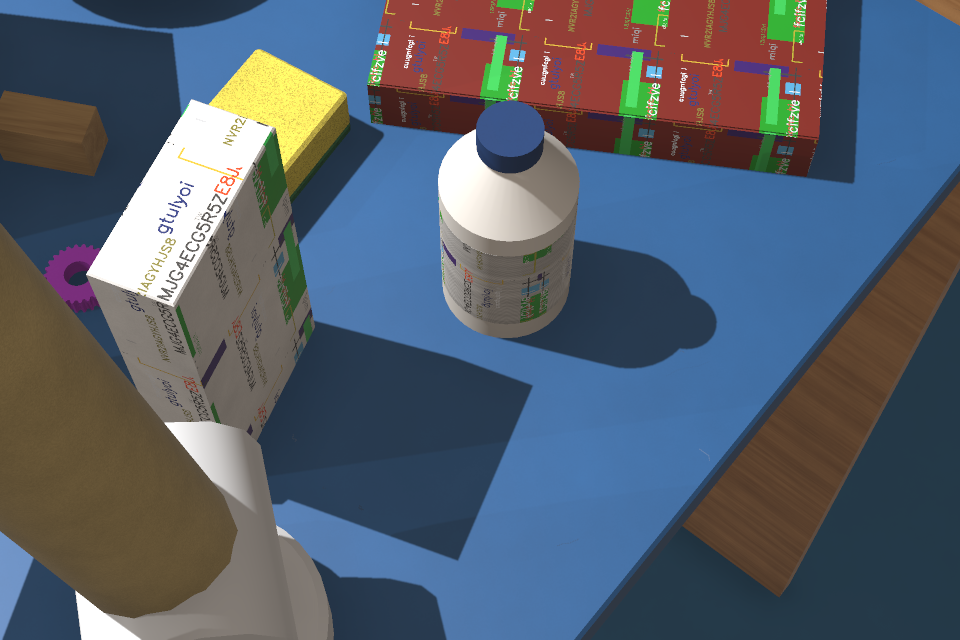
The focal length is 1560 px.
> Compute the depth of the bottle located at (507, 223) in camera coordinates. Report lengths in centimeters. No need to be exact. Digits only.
70
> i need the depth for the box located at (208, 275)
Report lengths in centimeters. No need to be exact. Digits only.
62
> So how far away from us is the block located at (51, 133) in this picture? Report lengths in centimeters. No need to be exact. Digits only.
81
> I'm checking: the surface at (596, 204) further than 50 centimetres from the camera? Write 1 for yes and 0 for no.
1
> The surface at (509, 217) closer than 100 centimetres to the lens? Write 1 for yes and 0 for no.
1
